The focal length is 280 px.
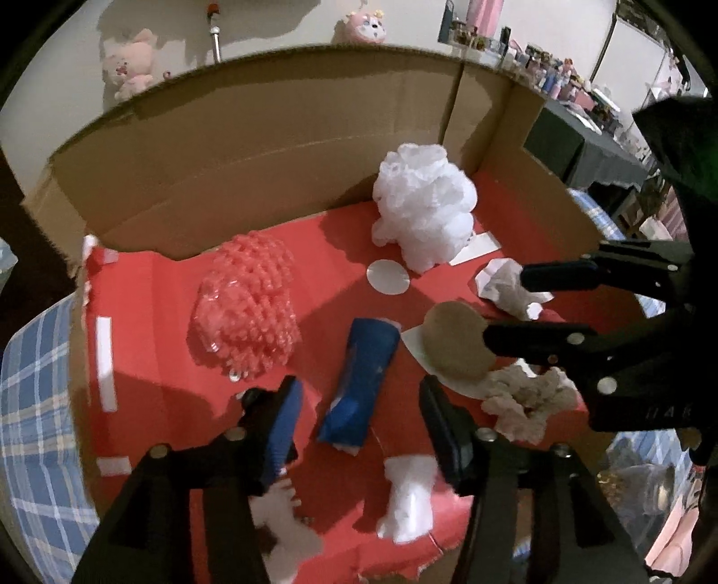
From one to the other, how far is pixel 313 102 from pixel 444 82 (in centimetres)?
9.8

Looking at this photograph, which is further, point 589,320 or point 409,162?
point 589,320

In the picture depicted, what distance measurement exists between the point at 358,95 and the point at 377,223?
94 millimetres

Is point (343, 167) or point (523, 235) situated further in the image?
point (523, 235)

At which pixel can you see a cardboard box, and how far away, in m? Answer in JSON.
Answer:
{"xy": [251, 166], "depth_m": 0.151}

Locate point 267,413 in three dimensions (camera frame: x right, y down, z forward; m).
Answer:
(-0.033, 0.036, 0.090)

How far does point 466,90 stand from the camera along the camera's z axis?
15.0cm

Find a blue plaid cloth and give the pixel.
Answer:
[31, 404]

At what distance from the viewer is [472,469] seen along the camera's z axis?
6.7cm

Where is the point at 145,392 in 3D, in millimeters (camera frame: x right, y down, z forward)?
(-124, 46, 119)

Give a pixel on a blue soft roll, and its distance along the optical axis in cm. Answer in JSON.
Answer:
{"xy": [363, 381], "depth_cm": 14.1}

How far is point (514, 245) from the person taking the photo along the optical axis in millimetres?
224

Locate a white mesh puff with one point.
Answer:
(424, 216)

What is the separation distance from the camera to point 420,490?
0.12 metres

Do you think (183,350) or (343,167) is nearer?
(183,350)

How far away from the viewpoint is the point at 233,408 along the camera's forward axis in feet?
0.47

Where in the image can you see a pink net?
[248, 315]

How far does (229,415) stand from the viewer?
14.3 cm

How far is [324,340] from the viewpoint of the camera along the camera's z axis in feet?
0.56

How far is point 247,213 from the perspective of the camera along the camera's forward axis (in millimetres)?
184

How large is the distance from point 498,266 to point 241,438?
212 millimetres

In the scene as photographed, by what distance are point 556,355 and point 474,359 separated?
74 millimetres

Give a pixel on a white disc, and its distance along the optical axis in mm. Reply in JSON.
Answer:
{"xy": [388, 283], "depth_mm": 194}
